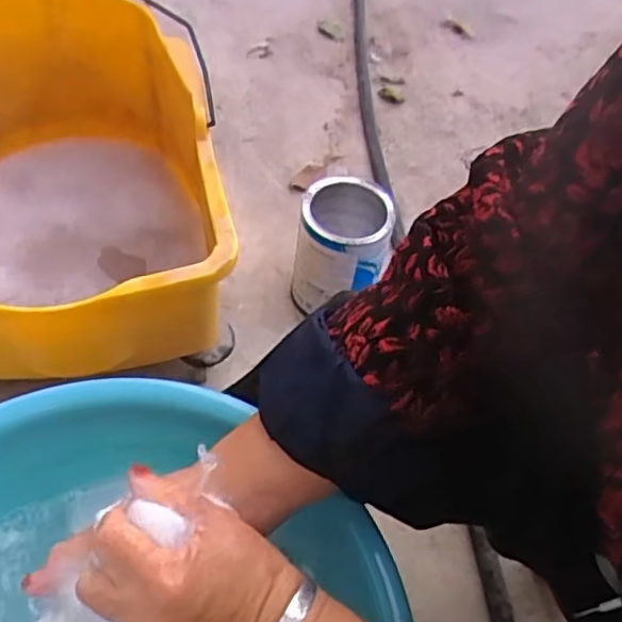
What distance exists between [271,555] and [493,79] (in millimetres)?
1346

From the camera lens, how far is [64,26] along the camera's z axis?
2.781ft

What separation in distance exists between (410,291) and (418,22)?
1420mm

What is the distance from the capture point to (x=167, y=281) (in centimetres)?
63.9

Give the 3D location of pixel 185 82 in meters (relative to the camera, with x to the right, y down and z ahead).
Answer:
(-0.154, -0.282, 0.815)

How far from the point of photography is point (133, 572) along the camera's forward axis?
32.5cm

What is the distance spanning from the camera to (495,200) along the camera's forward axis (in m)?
0.334

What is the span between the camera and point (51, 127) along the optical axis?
0.933m

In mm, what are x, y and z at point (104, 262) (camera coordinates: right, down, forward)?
(-270, -64, 866)

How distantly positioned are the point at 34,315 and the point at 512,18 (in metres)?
1.492

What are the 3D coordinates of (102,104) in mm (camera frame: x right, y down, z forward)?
(-292, -289, 925)

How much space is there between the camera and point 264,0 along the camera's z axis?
1.610 meters

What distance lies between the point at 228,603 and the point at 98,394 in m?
0.206

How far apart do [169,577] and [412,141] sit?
1109mm

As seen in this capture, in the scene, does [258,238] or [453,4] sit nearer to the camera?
[258,238]

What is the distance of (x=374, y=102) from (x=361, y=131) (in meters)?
0.107

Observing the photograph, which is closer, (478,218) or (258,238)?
(478,218)

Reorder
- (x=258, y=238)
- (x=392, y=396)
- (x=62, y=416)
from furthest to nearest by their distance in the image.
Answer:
(x=258, y=238)
(x=62, y=416)
(x=392, y=396)

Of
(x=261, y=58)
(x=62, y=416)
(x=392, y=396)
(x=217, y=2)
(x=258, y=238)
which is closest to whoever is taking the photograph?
(x=392, y=396)

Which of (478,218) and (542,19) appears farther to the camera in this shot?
(542,19)

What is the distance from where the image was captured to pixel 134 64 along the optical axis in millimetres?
883

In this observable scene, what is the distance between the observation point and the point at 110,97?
92.0 centimetres

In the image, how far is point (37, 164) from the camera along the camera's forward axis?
0.929 m
